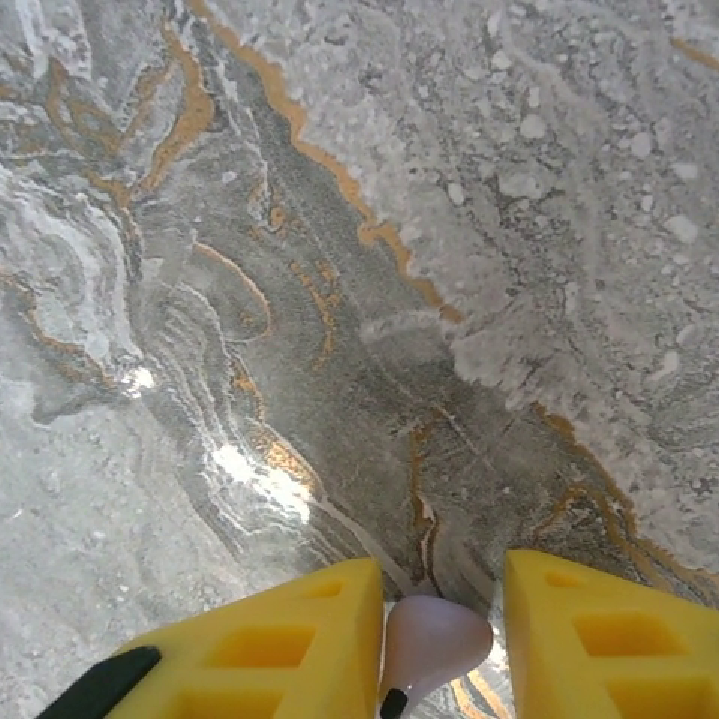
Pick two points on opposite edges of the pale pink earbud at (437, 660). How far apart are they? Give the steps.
Physical size ≈ 1.5 cm
Opposite edges: (385, 655), (477, 664)
Size in pixels = sqrt((477 - 385)^2 + (664 - 655)^2) = 92 px
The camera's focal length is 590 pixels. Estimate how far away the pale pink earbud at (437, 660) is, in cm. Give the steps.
Distance from the camera = focal length * physical size / size in pixels = 590 * 1.5 / 92 = 9.6 cm
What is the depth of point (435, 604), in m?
0.092
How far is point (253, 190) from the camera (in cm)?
8.5
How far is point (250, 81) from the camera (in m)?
0.082
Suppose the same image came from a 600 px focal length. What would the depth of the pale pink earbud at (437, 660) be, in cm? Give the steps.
Distance from the camera = focal length * physical size / size in pixels = 600 * 1.5 / 92 = 9.8 cm
